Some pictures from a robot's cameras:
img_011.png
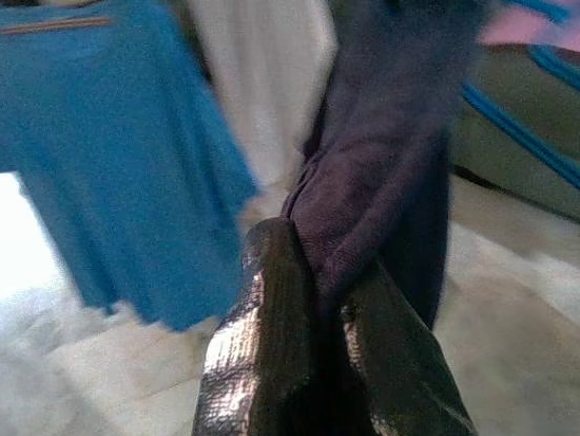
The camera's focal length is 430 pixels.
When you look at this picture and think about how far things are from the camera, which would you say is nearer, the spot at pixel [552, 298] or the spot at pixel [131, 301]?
The spot at pixel [131, 301].

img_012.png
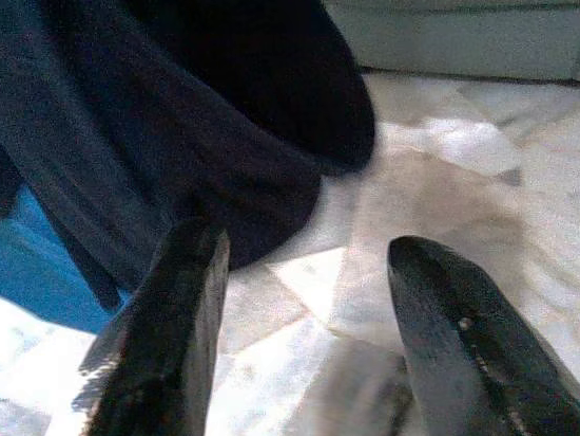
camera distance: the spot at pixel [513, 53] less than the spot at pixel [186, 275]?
Nope.

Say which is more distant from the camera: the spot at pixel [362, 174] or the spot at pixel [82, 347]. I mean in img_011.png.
The spot at pixel [82, 347].

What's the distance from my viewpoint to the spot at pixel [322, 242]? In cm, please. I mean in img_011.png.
7.6 centimeters.

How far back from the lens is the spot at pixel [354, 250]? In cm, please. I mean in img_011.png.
7.2 centimeters.

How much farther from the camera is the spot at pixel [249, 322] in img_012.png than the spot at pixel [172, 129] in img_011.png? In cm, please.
27.2 centimeters.

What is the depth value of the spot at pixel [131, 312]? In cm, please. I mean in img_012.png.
6.3 centimeters.

